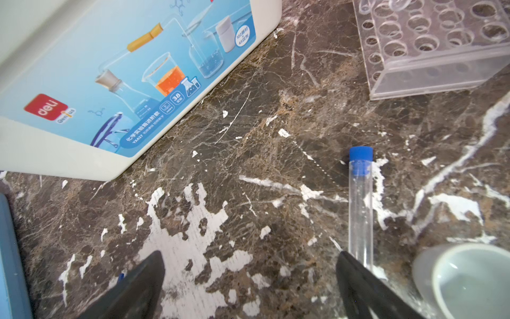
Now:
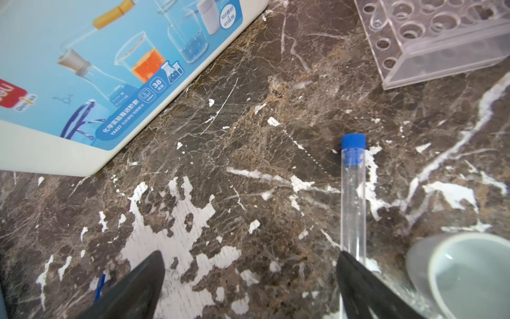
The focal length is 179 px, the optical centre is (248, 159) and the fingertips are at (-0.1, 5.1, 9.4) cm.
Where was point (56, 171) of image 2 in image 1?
[81, 176]
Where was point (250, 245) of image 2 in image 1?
[261, 250]
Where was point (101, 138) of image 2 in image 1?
[124, 146]
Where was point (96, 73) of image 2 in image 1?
[126, 89]
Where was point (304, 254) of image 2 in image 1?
[313, 260]
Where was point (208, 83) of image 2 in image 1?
[222, 96]
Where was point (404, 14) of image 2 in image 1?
[397, 33]
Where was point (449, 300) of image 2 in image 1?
[454, 308]
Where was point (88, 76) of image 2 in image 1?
[119, 92]
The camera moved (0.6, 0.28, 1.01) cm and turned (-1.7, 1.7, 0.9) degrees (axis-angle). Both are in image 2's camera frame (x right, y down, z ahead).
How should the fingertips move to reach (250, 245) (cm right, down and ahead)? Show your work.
Match in image 1: (261, 250)
Lens distortion: small
Corrected for the turn = (261, 250) rotated by (1.7, -1.7, -0.9) degrees = (257, 243)
Disparity in x = 257 - 250 = 7 px, too small to triangulate
Depth ~ 14.1 cm
Right of the camera ~ 0.1 cm
Down from the camera ~ 6.3 cm
Offset = (right, down, depth) - fingertips = (0.1, 6.3, 14.1) - (-0.1, 5.1, 9.4) = (0.2, 1.2, 4.7) cm
Would closing now pinch that exact spot? no
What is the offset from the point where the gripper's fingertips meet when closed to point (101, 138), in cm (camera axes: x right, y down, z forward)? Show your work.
Match in image 1: (124, 146)
Lens distortion: small
Corrected for the turn = (124, 146) rotated by (1.7, -1.7, -0.9) degrees = (115, 142)
Disparity in x = 115 - 101 = 14 px
Pixels from centre = 115 - 248 = -133 px
Depth = (focal length * move right - pixels from centre * move ahead) / disparity = (179 * 0.6 - (-133) * 1.01) / 14 = (107.4 - (-134.33)) / 14 = 241.73 / 14 = 17.3 cm
Right of the camera ~ -14.2 cm
Down from the camera ~ -1.8 cm
Offset = (right, down, depth) - fingertips = (-14.2, -1.8, 17.3) - (-0.1, 5.1, 9.4) = (-14.1, -6.9, 7.9) cm
Would closing now pinch that exact spot? no
